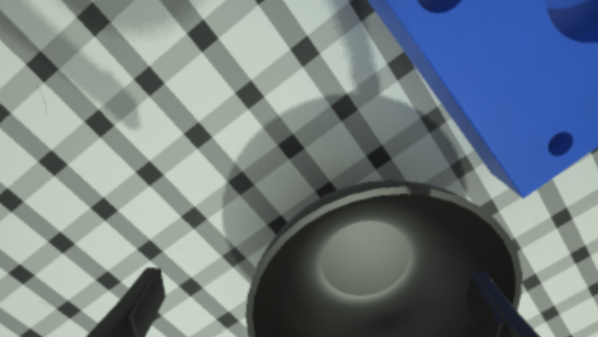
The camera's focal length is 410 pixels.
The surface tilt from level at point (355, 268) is 0°.
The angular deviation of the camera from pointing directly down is 22°.
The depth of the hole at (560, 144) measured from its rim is 0.8 cm.
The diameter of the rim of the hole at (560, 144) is 1.1 cm.
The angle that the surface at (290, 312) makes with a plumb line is 41°.
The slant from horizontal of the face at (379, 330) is 45°.
